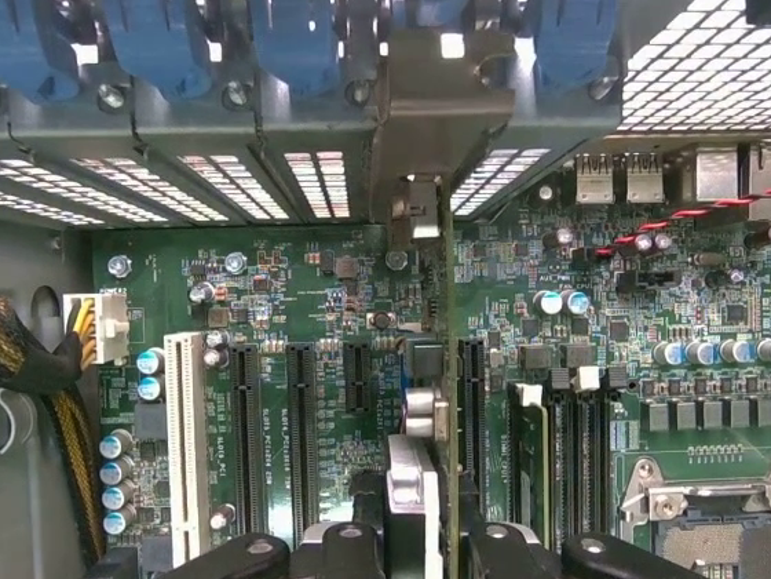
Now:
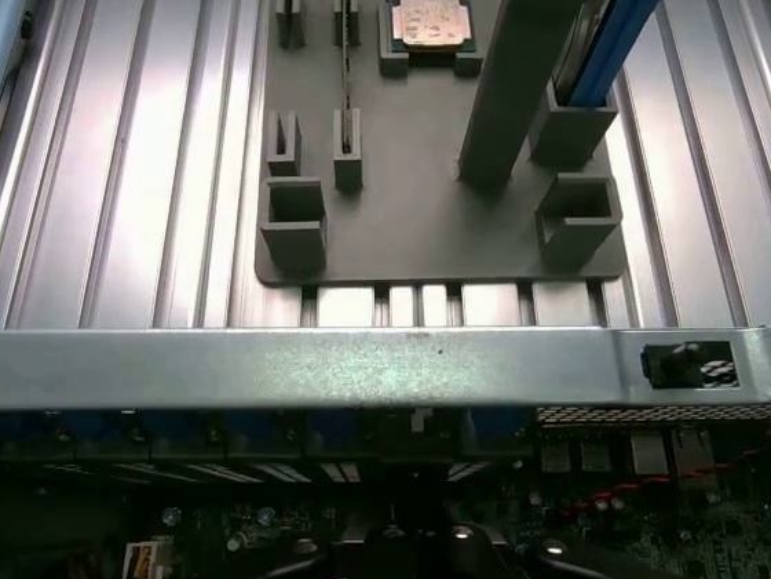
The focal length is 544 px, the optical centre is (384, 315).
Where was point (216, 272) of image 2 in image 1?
out of view
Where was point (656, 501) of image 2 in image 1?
[705, 240]
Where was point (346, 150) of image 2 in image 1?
out of view
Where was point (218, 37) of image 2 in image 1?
out of view
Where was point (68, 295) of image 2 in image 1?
out of view
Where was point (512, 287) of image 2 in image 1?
out of view
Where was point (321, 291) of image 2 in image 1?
out of view
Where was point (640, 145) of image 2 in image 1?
out of view
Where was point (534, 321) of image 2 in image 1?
hidden
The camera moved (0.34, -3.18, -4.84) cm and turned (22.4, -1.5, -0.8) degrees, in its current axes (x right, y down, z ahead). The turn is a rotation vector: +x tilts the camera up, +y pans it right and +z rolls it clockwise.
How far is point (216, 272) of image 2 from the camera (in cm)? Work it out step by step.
Same point in image 1: out of view, so can't triangulate
Depth ~ 30.4 cm
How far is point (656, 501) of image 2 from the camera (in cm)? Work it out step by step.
Same point in image 1: (705, 240)
Lens distortion: small
Corrected for the turn = (705, 240) rotated by (-22.4, 1.5, 0.8) degrees = (733, 462)
Disparity in x = 733 - 656 = 77 px
Pixels from centre = 733 - 384 = 349 px
Depth = (focal length * move right - pixels from centre * move ahead) / disparity = (544 * 0.34 - 349 * (-4.84)) / 77 = (184.96 - (-1689.16)) / 77 = 1874.12 / 77 = 24.3 cm
